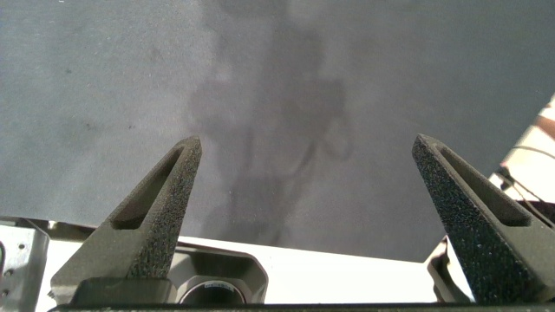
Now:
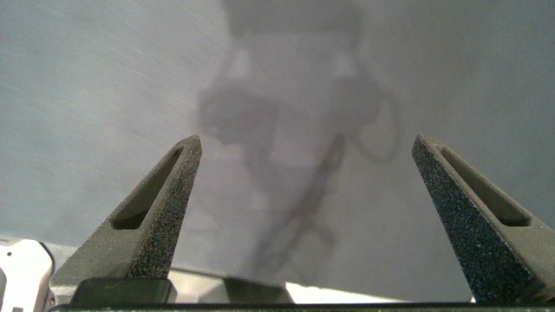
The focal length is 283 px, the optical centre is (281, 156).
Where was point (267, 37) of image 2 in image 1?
out of view
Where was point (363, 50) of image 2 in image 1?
out of view
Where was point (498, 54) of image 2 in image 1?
out of view
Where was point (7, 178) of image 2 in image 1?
out of view
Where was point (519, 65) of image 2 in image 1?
out of view
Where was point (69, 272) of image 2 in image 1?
on the gripper
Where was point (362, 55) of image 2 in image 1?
out of view
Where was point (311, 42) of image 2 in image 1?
out of view
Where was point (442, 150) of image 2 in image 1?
on the gripper
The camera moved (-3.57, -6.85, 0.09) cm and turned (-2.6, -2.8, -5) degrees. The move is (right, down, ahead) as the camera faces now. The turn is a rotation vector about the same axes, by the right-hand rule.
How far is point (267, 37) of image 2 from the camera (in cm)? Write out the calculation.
Same point in image 1: out of view, so can't triangulate
Estimated depth ≈ 18.2 cm
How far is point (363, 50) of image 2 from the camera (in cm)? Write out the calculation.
Same point in image 1: out of view, so can't triangulate
Estimated depth ≈ 18.8 cm
